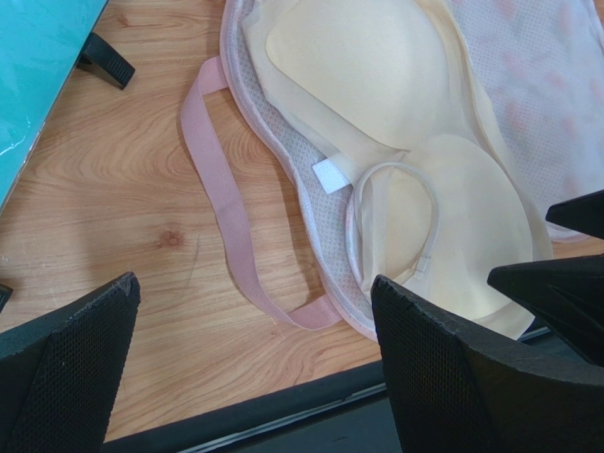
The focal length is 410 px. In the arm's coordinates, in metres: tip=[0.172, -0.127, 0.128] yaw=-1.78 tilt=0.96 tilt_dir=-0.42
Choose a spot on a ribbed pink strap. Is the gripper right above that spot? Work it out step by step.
Ribbed pink strap: at (316, 315)
Where the gripper would land: (200, 268)
Gap right in the image ≈ 0.084 m
Gap up in the image ≈ -0.033 m
Image right, in the arm's axes = (cos(yaw), sin(yaw)) = (cos(-1.78), sin(-1.78)) = (-0.208, -0.978)
Image up, in the arm's axes = (-sin(yaw), cos(yaw)) = (0.978, -0.208)
Move = gap right × image right + gap up × image up = 0.084 × (-0.208, -0.978) + (-0.033) × (0.978, -0.208) = (-0.050, -0.075) m
New position = tip + move = (0.172, -0.127) + (-0.050, -0.075) = (0.122, -0.202) m
Length of the move = √((-0.050)² + (-0.075)²) = 0.090 m
Lined up (within 0.02 m)? 0.090 ≥ 0.02, so no
